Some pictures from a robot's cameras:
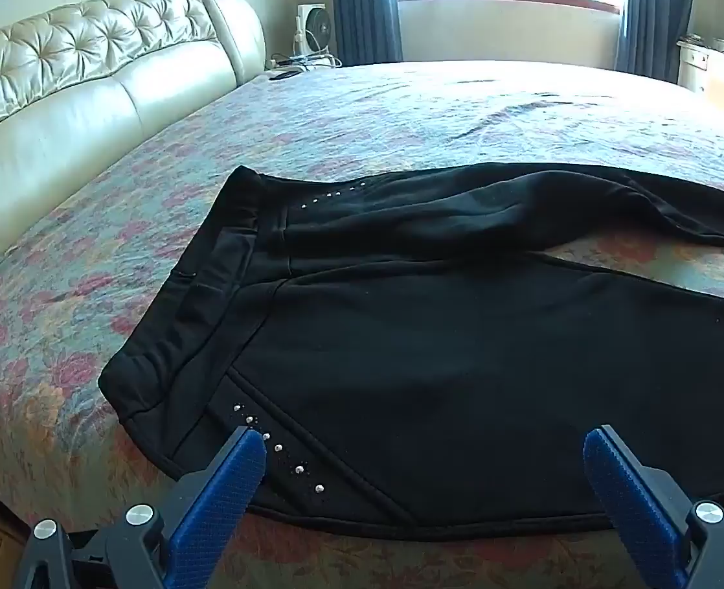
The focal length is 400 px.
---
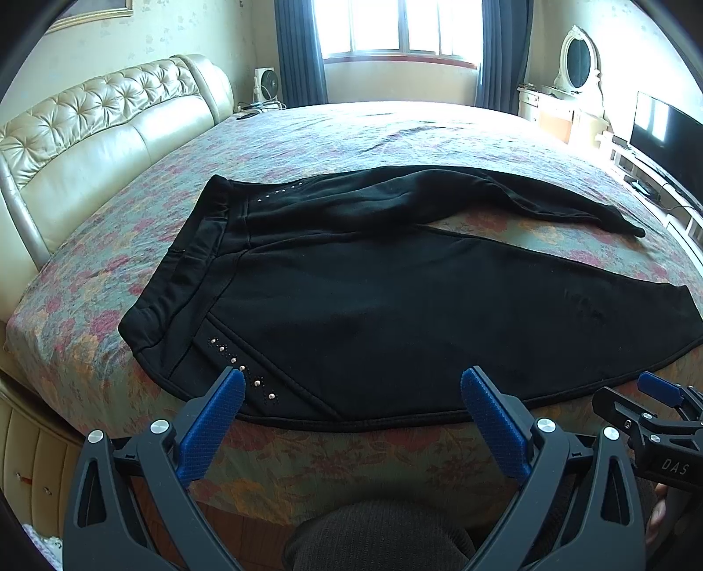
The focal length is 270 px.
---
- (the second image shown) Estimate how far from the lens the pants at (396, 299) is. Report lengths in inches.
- about 8.9 inches
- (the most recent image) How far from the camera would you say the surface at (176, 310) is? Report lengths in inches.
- about 9.5 inches
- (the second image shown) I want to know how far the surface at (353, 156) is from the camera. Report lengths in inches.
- about 21.2 inches
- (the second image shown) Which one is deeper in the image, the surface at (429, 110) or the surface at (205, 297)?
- the surface at (429, 110)
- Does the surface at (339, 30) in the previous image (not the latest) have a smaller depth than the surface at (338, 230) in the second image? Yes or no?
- no
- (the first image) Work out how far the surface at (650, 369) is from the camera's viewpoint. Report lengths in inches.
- about 7.8 inches
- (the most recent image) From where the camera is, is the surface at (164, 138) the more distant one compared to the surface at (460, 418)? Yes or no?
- yes
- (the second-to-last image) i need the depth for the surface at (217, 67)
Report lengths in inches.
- about 51.4 inches
